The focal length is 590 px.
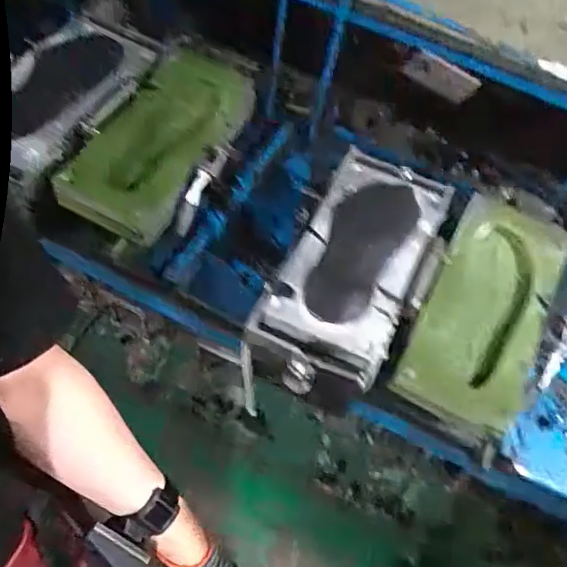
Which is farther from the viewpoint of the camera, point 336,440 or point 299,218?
point 336,440

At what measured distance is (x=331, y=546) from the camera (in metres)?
1.541

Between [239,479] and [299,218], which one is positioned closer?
[299,218]

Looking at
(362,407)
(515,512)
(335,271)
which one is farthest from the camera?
(515,512)

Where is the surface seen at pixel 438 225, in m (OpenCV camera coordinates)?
(0.264, -0.099, 1.004)

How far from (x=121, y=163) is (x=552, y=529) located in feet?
4.240

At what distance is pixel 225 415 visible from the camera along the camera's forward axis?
171.3 cm

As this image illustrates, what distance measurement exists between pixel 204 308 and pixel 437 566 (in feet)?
3.122

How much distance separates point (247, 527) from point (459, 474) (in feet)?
1.917

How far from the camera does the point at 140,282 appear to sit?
3.752 ft

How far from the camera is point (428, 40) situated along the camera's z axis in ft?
5.409

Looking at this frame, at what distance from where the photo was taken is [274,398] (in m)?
1.739

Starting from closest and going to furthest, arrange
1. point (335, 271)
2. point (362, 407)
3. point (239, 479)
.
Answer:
1. point (335, 271)
2. point (362, 407)
3. point (239, 479)

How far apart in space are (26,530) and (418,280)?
2.279 feet

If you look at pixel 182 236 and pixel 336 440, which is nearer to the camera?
pixel 182 236

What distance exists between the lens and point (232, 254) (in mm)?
1163

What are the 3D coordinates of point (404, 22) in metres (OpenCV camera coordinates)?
(0.331, -0.713, 1.612)

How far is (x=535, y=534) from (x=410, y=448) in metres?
0.359

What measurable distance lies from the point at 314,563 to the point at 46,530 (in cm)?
113.0

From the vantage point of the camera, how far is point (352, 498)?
161.7 centimetres

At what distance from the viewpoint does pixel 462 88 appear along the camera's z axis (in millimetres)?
2456

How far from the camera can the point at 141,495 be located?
592 millimetres

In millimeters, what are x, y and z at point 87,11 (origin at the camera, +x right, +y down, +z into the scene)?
(-403, -561, 1215)
